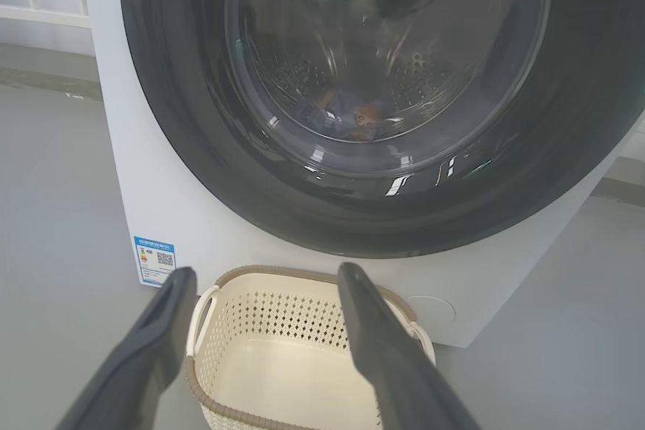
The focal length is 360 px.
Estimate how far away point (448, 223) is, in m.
0.396
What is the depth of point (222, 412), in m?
0.364
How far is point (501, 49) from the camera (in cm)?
32.1
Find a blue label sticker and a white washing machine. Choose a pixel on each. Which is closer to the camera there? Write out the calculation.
Blue label sticker: pixel (155, 251), depth ≈ 57.2 cm
White washing machine: pixel (375, 107), depth ≈ 39.3 cm
Compare the depths: 39.3 < 57.2
Answer: white washing machine
